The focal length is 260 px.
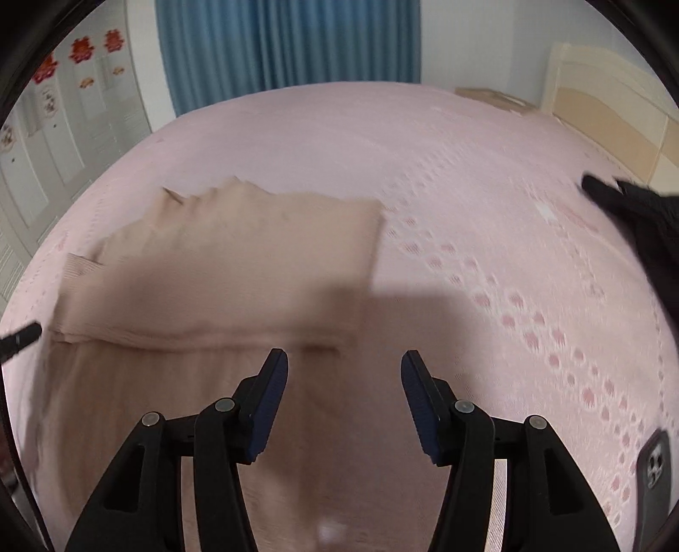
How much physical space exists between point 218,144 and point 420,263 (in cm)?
51.4

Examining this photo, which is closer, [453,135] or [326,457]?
[326,457]

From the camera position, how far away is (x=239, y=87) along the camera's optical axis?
1365 millimetres

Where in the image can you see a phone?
[654, 467]

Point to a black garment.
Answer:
(637, 221)

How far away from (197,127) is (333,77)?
49.33 inches

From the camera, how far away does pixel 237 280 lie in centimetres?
18.3

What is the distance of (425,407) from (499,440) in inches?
1.15

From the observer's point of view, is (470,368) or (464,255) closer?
(470,368)

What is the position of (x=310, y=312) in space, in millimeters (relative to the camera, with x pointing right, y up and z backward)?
(-21, -15, -166)

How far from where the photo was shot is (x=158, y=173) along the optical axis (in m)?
0.41

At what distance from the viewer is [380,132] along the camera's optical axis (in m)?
0.42

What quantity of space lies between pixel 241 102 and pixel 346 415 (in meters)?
1.18

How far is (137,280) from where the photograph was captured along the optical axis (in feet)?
0.61

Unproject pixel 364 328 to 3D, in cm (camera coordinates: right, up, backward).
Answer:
(1.4, -2.7, -17.5)

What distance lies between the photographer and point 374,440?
0.13 m

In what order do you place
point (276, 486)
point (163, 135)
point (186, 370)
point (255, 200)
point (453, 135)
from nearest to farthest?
1. point (276, 486)
2. point (186, 370)
3. point (255, 200)
4. point (453, 135)
5. point (163, 135)

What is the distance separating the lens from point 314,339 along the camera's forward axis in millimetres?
158

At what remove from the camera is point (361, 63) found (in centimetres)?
129.1
